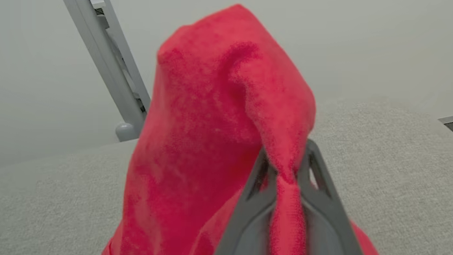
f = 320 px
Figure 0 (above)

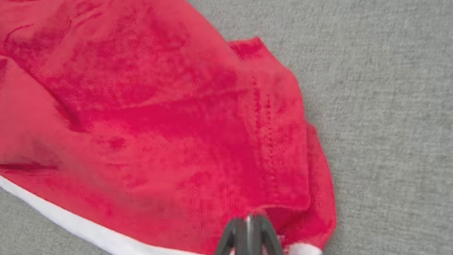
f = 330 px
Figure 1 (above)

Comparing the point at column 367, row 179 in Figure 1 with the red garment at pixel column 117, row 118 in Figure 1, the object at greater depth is the red garment at pixel column 117, row 118 in Figure 1.
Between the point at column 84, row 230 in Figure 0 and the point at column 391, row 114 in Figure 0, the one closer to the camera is the point at column 84, row 230 in Figure 0.
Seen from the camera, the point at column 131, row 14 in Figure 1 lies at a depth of 7 inches.
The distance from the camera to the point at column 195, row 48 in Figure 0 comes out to 4 inches.
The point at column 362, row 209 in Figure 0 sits 9 inches from the camera.
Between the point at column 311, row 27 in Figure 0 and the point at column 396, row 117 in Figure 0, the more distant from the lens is the point at column 311, row 27 in Figure 0.
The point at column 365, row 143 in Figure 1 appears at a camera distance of 5 inches.
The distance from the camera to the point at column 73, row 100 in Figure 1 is 7 inches.
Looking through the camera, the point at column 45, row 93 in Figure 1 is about 8 inches away.
